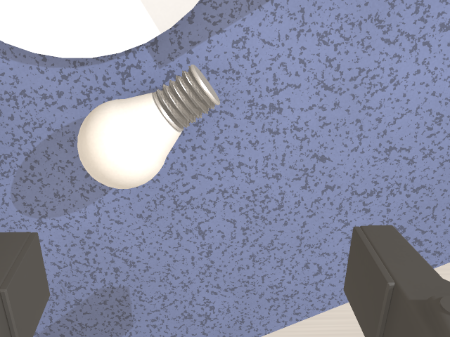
1. Quick check: fingertips to the bulb, along the approach axis, how far?
The bulb is 2.8 cm ahead.
2. How much should the claw move across and up or down to aim at the bulb?
About 1.4 cm left and 2.2 cm up.
3. what in-plane offset gets the end effector aligned with the spot at [237, 335] in the wrist cam view
Shift it 1.8 cm right and 7.5 cm down.
4. What's the camera depth reading for the spot at [408, 103]?
It's roughly 14.1 cm from the lens.
5. L/R offset to the spot at [410, 141] from the tips?
Close to 7.1 cm right.
6. Relative to the hand, does the spot at [408, 103] fall on the left or right?
For the spot at [408, 103], it's right.
7. Given the gripper's current pointing direction, how far ahead of the fingertips is the spot at [237, 335]?
Approx. 5.0 cm.
